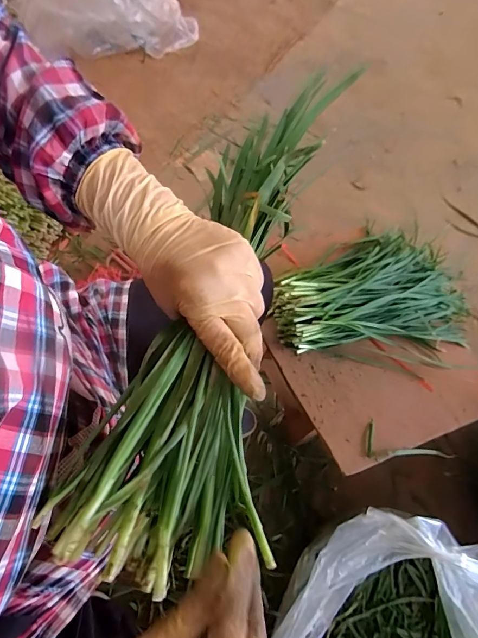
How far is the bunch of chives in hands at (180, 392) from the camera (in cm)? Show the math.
Endpoints: (363, 69), (103, 579)
Physical size ≈ 44.0 cm
Size in pixels = √((363 - 103)² + (579 - 69)²) = 572 px
Focal length ≈ 380 px
Depth = focal length · physical size / size in pixels = 380 · 44.0 / 572 = 29.2 cm
